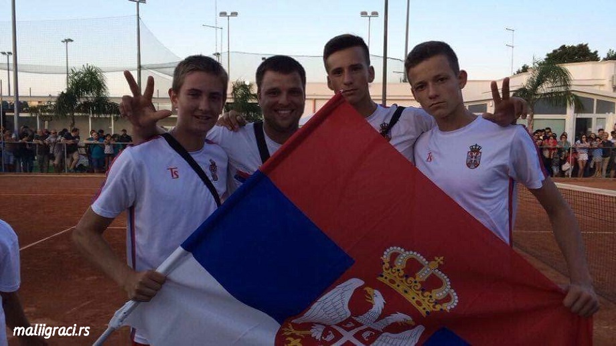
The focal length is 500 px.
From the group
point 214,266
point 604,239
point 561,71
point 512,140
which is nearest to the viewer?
point 214,266

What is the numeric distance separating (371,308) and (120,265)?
123 centimetres

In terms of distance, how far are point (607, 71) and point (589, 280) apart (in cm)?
3950

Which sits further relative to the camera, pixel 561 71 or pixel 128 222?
pixel 561 71

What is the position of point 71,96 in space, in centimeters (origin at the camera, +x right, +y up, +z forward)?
(-1468, 477, 3112)

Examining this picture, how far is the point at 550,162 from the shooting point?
879 inches

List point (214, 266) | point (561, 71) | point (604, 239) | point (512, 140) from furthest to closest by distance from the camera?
point (561, 71)
point (604, 239)
point (512, 140)
point (214, 266)

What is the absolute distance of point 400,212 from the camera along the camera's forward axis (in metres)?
2.39

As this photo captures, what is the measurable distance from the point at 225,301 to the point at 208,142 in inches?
41.3

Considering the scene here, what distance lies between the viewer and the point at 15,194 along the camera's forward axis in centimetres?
1747

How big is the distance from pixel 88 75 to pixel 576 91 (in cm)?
2995

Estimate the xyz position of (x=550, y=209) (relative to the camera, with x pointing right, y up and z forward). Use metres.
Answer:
(1.40, -0.21, 2.90)

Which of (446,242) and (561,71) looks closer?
(446,242)

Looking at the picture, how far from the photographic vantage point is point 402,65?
48.5 m

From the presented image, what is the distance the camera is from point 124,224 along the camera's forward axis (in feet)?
39.2

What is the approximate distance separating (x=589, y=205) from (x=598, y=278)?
25.4 ft

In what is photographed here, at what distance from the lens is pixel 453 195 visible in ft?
9.62

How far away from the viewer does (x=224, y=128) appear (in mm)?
3523

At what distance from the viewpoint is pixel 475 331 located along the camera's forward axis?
251 cm

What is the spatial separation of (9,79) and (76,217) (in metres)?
37.1

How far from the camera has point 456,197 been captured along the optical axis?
9.57 feet

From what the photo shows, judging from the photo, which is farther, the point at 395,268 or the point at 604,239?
the point at 604,239

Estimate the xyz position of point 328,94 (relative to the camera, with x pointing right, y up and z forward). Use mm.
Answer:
(1866, 7160, 45875)
